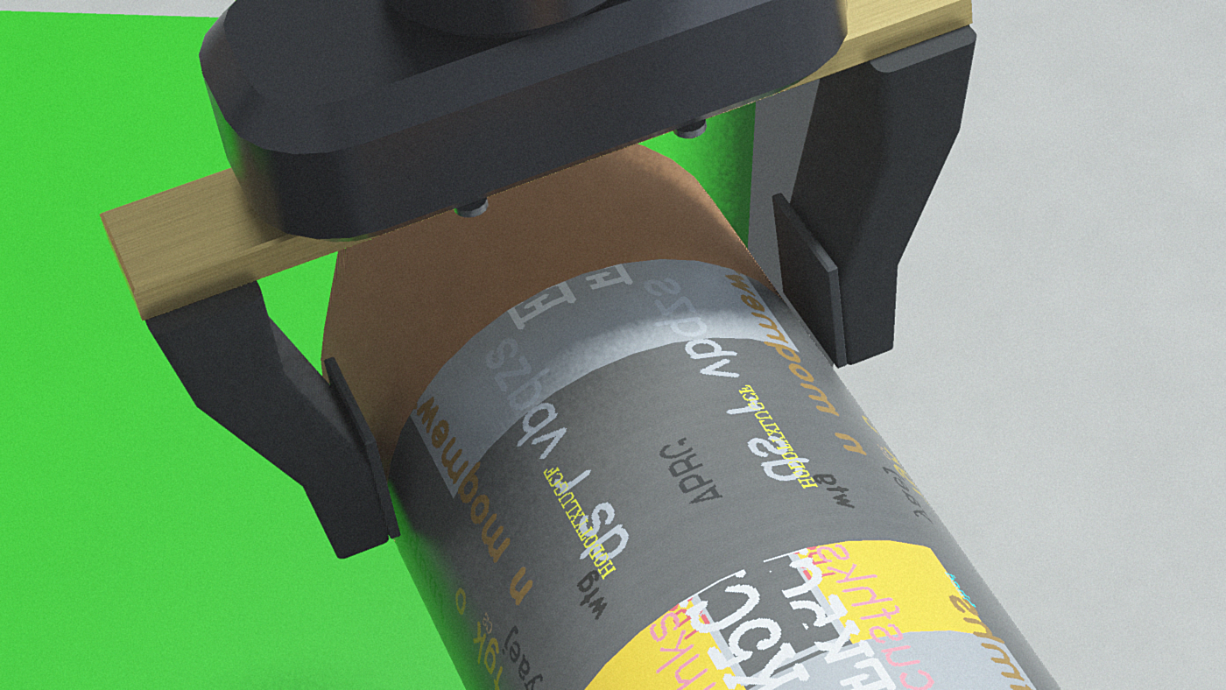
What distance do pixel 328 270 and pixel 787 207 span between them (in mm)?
435

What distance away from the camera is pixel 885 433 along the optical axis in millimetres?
1890

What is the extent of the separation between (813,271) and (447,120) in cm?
8.9

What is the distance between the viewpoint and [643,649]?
0.372 metres

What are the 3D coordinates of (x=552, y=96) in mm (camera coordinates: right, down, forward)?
(-8, -34, 373)

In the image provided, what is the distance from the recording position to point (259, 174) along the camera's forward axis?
373 mm

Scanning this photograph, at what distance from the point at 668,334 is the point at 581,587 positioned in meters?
0.047

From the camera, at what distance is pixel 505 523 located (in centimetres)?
40.1

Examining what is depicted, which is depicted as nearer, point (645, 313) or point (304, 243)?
point (304, 243)

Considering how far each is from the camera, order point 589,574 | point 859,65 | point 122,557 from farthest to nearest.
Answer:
1. point 122,557
2. point 859,65
3. point 589,574

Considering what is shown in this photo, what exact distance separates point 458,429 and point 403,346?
0.078 feet

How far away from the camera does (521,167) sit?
14.90 inches

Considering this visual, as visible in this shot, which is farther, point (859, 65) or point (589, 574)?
point (859, 65)

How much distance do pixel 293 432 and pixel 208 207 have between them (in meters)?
0.037

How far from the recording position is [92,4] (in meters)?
2.150

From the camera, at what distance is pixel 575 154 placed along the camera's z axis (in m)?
0.381

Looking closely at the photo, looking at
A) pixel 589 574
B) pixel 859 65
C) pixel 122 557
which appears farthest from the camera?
pixel 122 557

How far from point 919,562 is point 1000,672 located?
2.3cm

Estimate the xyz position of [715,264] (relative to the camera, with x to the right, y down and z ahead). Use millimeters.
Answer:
(16, -13, 433)

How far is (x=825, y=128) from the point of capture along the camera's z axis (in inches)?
17.02

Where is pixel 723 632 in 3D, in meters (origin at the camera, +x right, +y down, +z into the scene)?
(0.015, 0.039, 0.368)

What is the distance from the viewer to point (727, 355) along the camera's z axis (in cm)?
41.0
